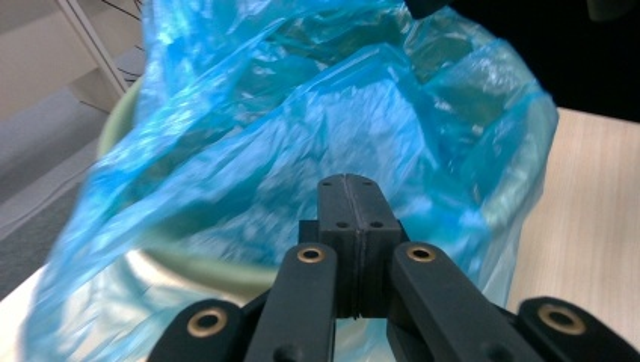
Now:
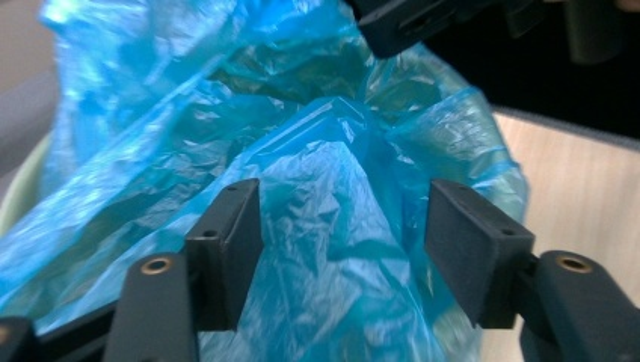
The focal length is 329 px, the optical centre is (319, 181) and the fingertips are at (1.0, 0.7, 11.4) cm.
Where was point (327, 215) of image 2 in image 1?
[379, 136]
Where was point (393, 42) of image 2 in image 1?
[428, 1]
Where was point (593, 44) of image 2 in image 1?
[607, 3]
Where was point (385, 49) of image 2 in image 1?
[422, 7]
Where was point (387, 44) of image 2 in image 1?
[424, 3]
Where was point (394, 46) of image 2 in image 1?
[430, 4]
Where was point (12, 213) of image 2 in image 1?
[118, 130]
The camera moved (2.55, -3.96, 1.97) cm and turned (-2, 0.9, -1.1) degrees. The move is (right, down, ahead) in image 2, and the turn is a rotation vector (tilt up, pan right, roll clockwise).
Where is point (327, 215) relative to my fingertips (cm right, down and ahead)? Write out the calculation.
Same point in image 1: (379, 136)
Lens distortion: small
Without the rotation = (379, 136) rotated by (2, -0.9, 1.1) degrees = (375, 125)
Parallax in y = 125 − 215 = -90 px
Pixels from centre = 125 − 181 = -56 px
Depth = (focal length × move down − pixels from centre × move ahead) / parallax = (329 × (-3.96) − (-56) × 1.97) / (-90) = (-1302.84 − (-110.32)) / (-90) = -1192.52 / (-90) = 13.3 cm
Right of the camera = (x − centre x) × depth / focal length = (327 − 319) × 13.3 / 329 = 0.3 cm
Down from the camera = (y − centre y) × depth / focal length = (215 − 181) × 13.3 / 329 = 1.4 cm
Offset = (right, down, depth) − fingertips = (0.3, 1.4, 13.3) − (1.0, 0.7, 11.4) = (-0.7, 0.7, 1.9) cm
Would the fingertips close on that exact spot? no
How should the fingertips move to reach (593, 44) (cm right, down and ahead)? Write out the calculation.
Same point in image 1: (607, 3)
Lens distortion: small
Without the rotation = (607, 3) rotated by (2, -0.9, 1.1) degrees = (607, -4)
Parallax in y = -4 − 44 = -48 px
Pixels from centre = -4 − 181 = -185 px
Depth = (focal length × move down − pixels from centre × move ahead) / parallax = (329 × (-3.96) − (-185) × 1.97) / (-48) = (-1302.84 − (-364.45)) / (-48) = -938.39 / (-48) = 19.5 cm
Right of the camera ≈ 16.4 cm
Down from the camera ≈ -8.2 cm
Offset = (right, down, depth) − fingertips = (16.4, -8.2, 19.5) − (1.0, 0.7, 11.4) = (15.4, -8.9, 8.1) cm
Would the fingertips close on that exact spot? no
